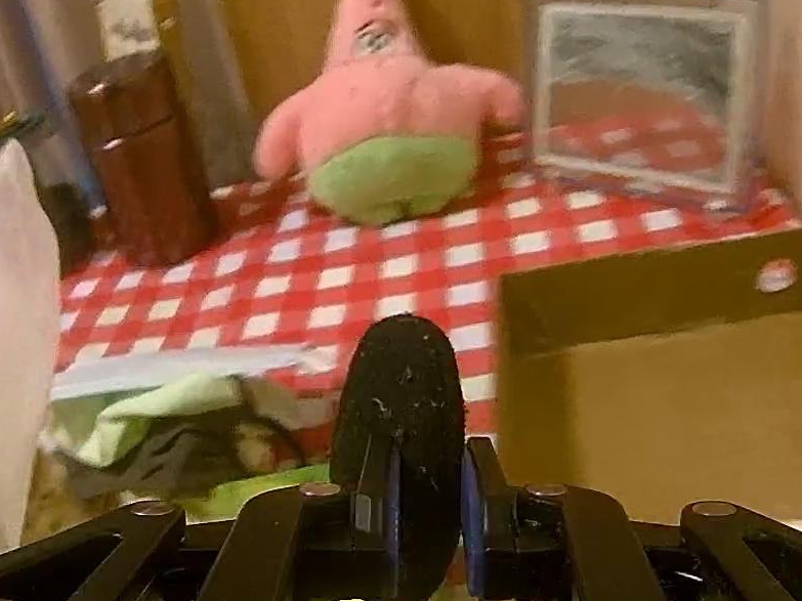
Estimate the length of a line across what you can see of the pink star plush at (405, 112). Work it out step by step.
True span ≈ 16.4 cm
Edge pixels: (322, 67), (481, 153)
Span in the image = √((481 − 322)² + (153 − 67)²) = 181 px
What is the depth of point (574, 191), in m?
0.659
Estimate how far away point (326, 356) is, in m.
0.540
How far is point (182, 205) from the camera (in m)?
0.700
